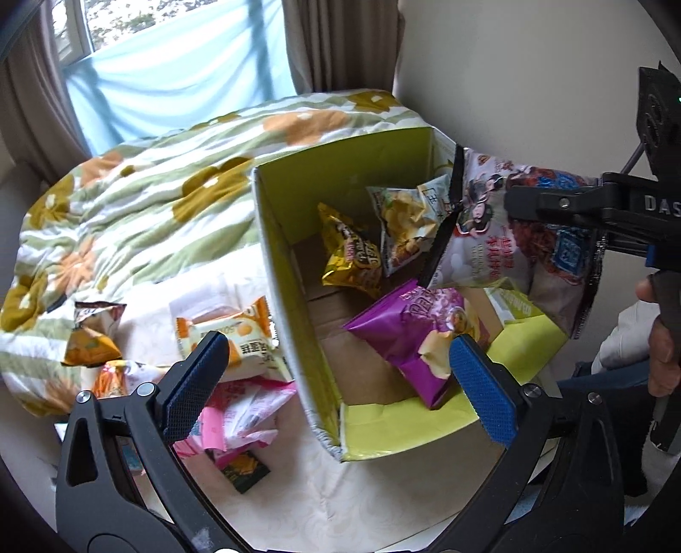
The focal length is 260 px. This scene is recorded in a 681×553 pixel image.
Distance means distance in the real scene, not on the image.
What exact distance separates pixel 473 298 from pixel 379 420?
19.5 centimetres

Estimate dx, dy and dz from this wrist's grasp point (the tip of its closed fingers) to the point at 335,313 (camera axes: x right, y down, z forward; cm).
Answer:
(-0.6, 2.9, 17.8)

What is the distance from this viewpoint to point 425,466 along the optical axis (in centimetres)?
20.8

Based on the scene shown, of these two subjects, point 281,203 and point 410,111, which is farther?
point 410,111

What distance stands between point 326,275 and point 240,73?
4.504 feet

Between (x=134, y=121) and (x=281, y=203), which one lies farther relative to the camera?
(x=134, y=121)

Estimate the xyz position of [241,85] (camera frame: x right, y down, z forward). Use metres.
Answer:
(-0.536, -0.942, 1.114)

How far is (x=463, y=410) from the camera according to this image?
159 millimetres

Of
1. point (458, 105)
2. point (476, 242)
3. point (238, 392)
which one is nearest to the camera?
point (476, 242)

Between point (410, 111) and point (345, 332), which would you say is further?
point (410, 111)

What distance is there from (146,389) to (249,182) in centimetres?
72.5

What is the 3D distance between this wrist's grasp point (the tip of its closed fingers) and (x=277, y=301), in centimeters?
7.6

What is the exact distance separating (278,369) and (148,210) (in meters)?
0.78

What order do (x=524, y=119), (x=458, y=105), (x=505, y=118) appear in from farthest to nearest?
(x=458, y=105)
(x=505, y=118)
(x=524, y=119)

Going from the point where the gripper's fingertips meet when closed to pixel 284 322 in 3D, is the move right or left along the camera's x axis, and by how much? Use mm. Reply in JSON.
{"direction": "left", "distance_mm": 40}

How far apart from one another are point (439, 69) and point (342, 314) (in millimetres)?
1108

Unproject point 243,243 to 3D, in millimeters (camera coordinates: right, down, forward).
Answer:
(-235, -42, 608)

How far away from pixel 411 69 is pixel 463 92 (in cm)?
37.7

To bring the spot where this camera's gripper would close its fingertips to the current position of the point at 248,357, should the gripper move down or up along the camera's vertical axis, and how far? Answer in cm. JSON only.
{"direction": "down", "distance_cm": 6.0}

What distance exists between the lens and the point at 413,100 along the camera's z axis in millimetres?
1106

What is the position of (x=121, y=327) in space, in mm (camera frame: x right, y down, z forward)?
(-342, 105, 295)

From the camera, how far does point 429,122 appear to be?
1070 millimetres

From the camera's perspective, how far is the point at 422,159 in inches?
13.80

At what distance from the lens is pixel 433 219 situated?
0.29 metres

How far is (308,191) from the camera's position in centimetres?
32.7

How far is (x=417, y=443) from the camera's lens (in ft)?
0.42

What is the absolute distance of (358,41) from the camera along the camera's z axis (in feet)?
3.28
